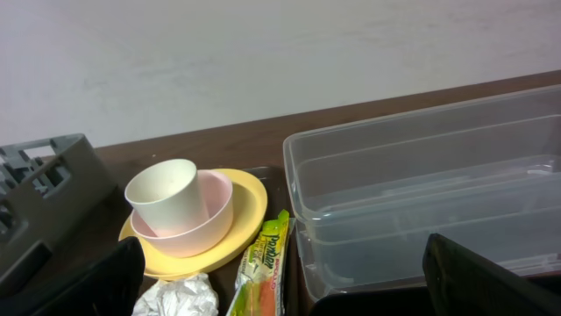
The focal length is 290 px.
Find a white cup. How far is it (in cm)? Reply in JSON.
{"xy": [176, 193], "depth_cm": 27.5}
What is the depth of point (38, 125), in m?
0.633
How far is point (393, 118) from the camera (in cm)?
30.0
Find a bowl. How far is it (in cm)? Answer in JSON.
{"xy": [181, 245], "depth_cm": 29.5}
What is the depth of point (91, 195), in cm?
43.3
